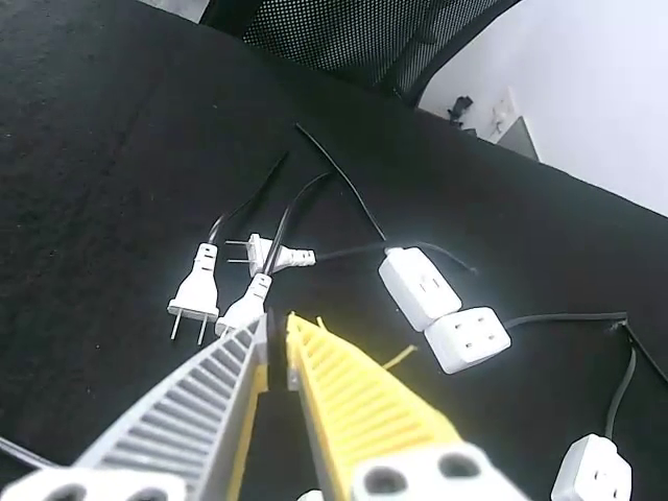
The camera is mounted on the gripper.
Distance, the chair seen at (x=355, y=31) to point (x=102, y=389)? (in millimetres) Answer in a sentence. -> The straight-line distance between the chair seen at (x=355, y=31) and point (x=102, y=389) is 374 millimeters.
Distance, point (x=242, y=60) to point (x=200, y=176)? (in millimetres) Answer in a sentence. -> The straight-line distance between point (x=242, y=60) and point (x=200, y=176) is 143 millimeters.
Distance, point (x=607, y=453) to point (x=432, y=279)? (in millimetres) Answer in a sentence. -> The straight-line distance between point (x=607, y=453) and point (x=432, y=279) is 134 millimeters.
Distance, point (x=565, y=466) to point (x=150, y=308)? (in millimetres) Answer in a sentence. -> The straight-line distance between point (x=565, y=466) and point (x=150, y=308) is 238 millimeters.
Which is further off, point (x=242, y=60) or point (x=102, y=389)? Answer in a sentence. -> Between point (x=242, y=60) and point (x=102, y=389), the object deeper in the scene is point (x=242, y=60).
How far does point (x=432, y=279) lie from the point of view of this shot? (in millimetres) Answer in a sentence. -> Looking through the camera, point (x=432, y=279) is about 290 millimeters away.
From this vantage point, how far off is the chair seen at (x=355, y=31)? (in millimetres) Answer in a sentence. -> Along the camera's viewing axis, the chair seen at (x=355, y=31) is 443 millimeters out.
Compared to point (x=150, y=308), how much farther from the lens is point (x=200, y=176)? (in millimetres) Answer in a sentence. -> The distance from the camera to point (x=200, y=176) exceeds that to point (x=150, y=308) by 63 millimeters.
